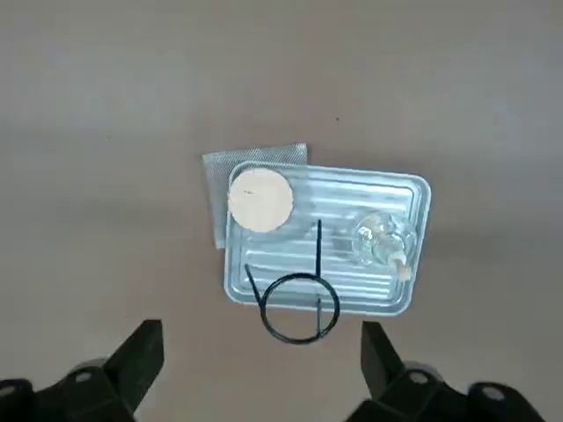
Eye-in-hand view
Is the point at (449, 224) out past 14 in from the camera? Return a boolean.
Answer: true
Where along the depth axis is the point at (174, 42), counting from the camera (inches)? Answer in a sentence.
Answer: By my estimate, the point at (174, 42) is 15.8 in from the camera.
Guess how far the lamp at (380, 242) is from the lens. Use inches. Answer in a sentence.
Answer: The lamp at (380, 242) is at a depth of 18.0 in.
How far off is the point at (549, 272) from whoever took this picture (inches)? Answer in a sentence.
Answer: Measured from the camera, the point at (549, 272) is 18.4 in away.
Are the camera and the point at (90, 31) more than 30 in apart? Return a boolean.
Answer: false
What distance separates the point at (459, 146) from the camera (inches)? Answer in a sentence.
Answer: From where the picture was taken, the point at (459, 146) is about 16.8 in away.
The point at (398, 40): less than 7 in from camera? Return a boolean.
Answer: false
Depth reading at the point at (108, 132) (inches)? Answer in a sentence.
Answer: The estimated depth of the point at (108, 132) from the camera is 17.0 in.
